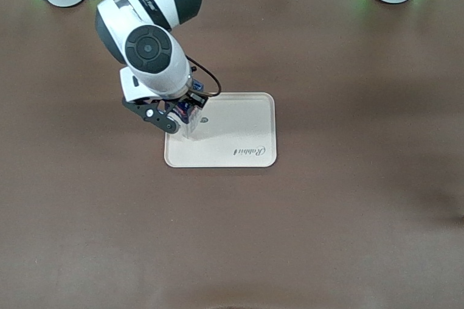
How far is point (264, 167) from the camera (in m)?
1.084
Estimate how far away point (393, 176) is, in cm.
107.4
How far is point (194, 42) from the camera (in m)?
1.229
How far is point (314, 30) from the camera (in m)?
1.242
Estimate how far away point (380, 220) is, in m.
1.032
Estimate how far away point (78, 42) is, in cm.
124.0
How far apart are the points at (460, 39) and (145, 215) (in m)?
1.060
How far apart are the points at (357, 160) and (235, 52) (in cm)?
47.9
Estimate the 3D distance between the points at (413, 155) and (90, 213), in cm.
87.9
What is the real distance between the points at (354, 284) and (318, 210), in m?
0.195
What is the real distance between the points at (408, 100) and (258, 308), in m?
0.701
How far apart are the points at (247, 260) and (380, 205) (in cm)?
37.6
